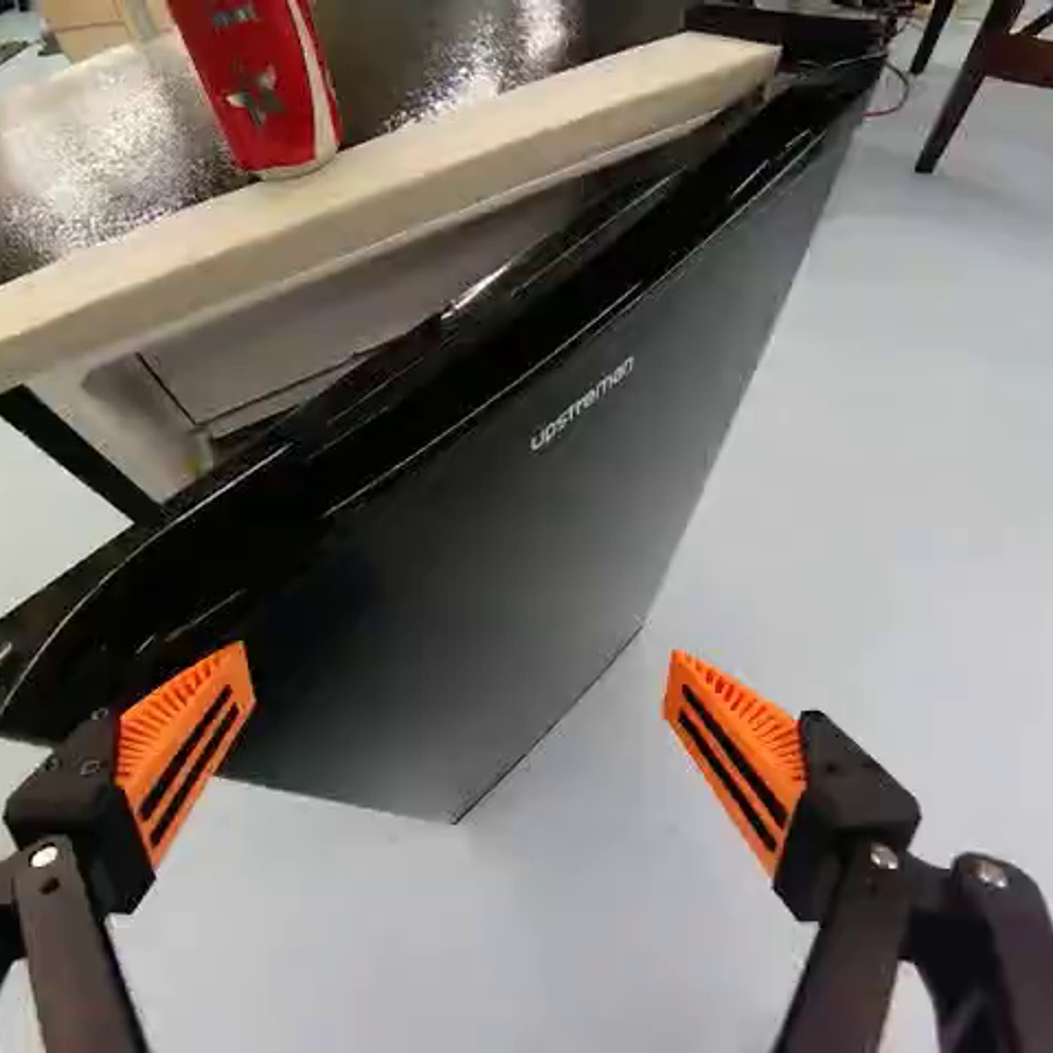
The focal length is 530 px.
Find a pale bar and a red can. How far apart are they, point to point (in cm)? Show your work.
Pale bar: pixel (398, 196), depth ≈ 24.6 cm
Red can: pixel (262, 84), depth ≈ 22.3 cm
Gap in the image plane ≈ 6.6 cm
Depth gap = 24.6 - 22.3 = 2.3 cm
Distance = sqrt(gap in the image plane^2 + depth gap^2) = sqrt(6.6^2 + 2.3^2) = 7.0 cm
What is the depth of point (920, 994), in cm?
63.3
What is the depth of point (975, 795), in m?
0.736
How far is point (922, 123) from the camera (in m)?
1.604
